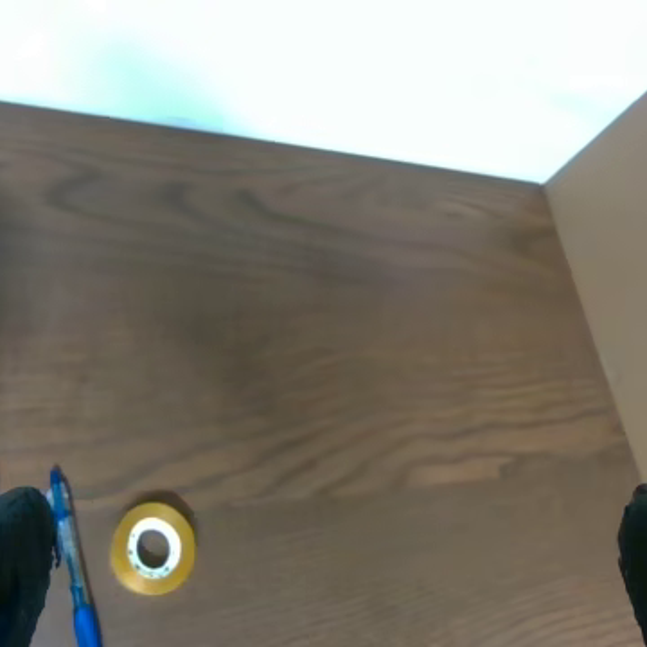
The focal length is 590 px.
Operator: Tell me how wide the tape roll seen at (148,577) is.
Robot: The width across the tape roll seen at (148,577) works out to 2.1 inches.
